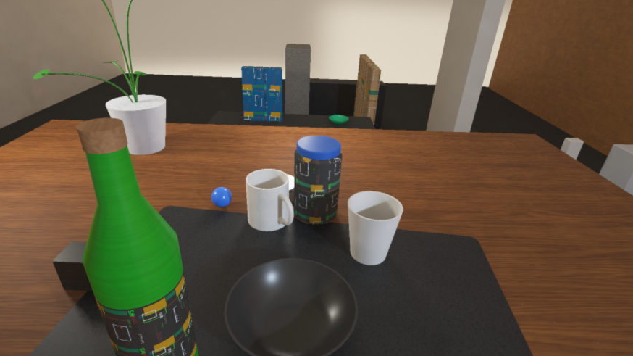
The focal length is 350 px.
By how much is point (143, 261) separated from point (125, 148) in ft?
0.304

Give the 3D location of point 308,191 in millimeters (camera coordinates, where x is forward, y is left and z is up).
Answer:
(625, 14, -23)

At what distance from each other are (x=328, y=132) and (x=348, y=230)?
507 mm

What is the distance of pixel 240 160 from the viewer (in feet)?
2.939

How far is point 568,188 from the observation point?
84.7 centimetres

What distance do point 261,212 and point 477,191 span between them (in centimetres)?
51.1

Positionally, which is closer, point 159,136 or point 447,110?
point 159,136

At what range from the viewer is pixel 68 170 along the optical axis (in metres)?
0.807

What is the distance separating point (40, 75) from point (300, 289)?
2.391 ft

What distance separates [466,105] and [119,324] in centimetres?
193.3

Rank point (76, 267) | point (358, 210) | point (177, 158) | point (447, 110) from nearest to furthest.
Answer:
point (76, 267)
point (358, 210)
point (177, 158)
point (447, 110)

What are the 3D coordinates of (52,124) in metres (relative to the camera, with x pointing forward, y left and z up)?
(1.054, 0.799, 0.162)

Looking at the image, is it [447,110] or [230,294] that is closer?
[230,294]

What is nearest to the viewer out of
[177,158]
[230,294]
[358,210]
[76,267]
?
[230,294]

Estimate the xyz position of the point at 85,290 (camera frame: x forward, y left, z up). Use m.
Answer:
(0.500, 0.333, -0.161)

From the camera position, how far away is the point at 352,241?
572 millimetres

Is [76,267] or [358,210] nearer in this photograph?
[76,267]

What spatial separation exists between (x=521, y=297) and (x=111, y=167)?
569 mm

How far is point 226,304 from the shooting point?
43.3 centimetres

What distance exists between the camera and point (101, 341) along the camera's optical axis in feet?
1.416

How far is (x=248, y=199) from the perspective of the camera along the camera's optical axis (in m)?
0.633

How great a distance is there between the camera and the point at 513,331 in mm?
474

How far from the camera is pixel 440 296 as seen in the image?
52.2cm
